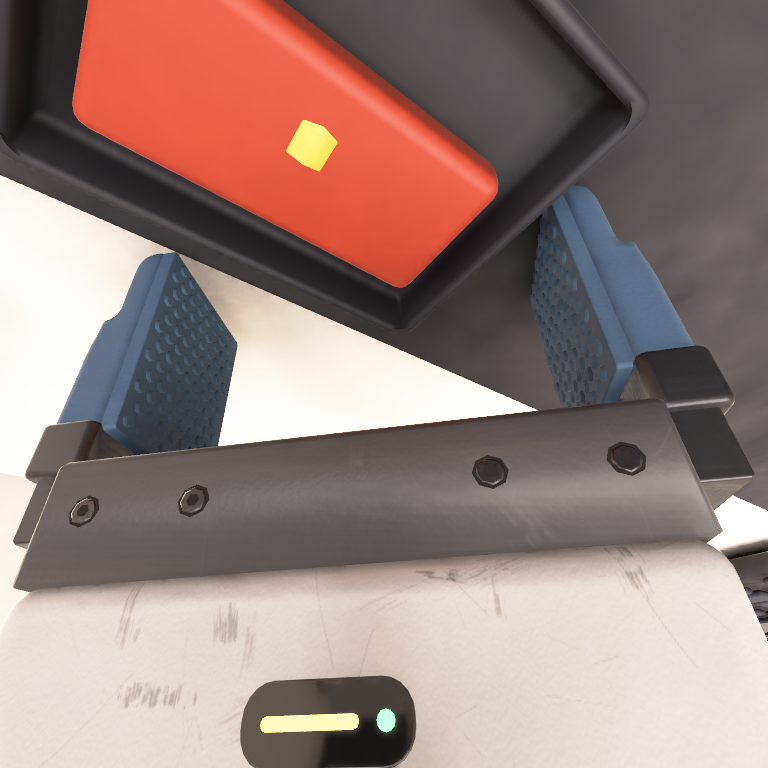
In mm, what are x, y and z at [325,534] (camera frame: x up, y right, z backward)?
(-20, -8, -62)

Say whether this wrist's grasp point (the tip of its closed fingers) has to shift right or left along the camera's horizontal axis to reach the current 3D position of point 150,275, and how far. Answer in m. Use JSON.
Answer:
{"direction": "left", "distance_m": 0.052}

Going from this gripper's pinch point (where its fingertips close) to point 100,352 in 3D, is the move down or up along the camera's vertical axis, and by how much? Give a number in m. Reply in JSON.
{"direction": "down", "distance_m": 0.022}

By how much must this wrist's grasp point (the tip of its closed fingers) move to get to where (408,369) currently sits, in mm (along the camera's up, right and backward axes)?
(-23, 14, -55)

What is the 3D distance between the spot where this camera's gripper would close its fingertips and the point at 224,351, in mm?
48

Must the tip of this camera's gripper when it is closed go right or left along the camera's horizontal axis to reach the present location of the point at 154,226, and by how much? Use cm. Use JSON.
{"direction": "left", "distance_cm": 5.2}

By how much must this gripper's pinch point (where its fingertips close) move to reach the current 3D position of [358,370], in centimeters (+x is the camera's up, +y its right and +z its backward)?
(-2.4, -0.5, -5.5)

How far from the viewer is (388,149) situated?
0.078m

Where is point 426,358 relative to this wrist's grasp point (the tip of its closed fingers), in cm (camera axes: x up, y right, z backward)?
(-2.0, 2.0, -3.4)

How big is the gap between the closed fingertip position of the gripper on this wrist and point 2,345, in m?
0.136

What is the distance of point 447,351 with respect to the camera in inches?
6.25

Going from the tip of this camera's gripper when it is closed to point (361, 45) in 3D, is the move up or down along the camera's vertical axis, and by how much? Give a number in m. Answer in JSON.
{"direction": "up", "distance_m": 0.027}

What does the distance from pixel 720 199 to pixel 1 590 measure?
1.822 metres

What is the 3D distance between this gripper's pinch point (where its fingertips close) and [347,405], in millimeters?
86

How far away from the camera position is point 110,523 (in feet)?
0.224

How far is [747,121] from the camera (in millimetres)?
98

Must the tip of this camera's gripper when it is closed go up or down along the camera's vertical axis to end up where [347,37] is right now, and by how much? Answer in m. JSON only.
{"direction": "up", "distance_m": 0.028}

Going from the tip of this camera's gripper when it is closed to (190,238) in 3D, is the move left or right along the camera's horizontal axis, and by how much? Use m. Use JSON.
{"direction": "left", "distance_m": 0.035}

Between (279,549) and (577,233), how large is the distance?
8.4 centimetres

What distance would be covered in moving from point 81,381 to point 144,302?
23 millimetres
